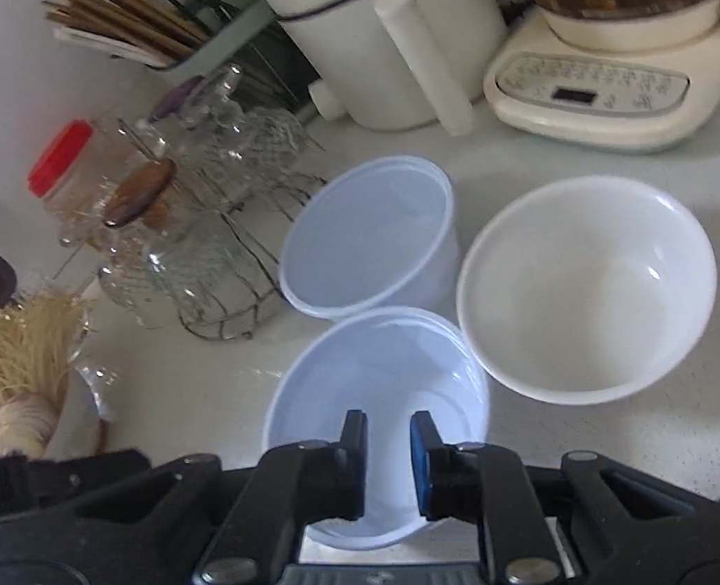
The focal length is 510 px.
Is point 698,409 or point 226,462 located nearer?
point 698,409

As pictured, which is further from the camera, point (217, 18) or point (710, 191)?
point (217, 18)

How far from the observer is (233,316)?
38.8cm

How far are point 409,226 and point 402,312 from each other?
115mm

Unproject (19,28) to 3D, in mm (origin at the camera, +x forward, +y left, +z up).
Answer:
(401, 367, 282)

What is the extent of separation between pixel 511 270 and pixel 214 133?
0.238 metres

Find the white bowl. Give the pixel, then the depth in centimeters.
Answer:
(584,287), 25.5 centimeters

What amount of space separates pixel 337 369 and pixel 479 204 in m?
0.148

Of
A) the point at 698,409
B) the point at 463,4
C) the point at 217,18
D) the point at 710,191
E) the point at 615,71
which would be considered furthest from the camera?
the point at 217,18

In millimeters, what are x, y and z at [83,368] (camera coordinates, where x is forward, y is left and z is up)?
(492, 303, -82)

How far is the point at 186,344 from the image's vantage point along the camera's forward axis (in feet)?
1.353

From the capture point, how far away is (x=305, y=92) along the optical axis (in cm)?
49.0

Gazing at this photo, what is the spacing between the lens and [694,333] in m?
0.166

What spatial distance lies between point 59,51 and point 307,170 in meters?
0.320

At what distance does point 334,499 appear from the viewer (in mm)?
93

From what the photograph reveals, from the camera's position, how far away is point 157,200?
27.9 cm

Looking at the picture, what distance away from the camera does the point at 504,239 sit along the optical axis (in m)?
0.249

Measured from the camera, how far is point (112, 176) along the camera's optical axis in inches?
13.95
